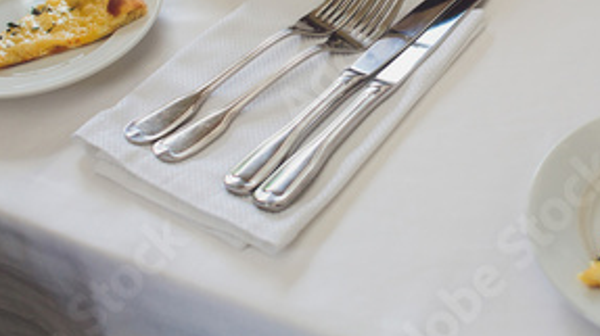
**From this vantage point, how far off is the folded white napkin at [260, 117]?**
~81 cm

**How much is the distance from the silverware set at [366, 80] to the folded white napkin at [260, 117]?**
~7 cm

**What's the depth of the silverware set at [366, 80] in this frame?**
~83 cm

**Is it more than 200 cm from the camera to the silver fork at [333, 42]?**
nope

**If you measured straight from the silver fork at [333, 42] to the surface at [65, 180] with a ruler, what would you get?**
~19 cm

